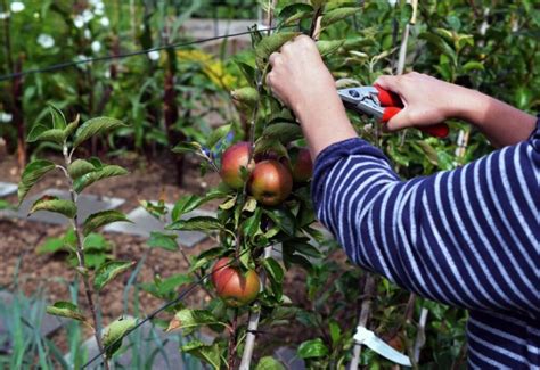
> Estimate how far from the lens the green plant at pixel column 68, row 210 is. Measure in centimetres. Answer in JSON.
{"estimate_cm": 181.8}
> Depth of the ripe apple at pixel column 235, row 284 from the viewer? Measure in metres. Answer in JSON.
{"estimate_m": 1.832}
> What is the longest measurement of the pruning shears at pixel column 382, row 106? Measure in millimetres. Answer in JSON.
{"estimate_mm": 176}
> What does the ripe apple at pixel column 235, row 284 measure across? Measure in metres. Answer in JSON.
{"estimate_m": 0.081}
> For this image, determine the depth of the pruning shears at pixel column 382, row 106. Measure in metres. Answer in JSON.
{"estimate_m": 1.770}
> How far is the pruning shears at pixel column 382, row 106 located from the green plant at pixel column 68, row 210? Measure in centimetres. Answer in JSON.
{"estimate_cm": 51.0}
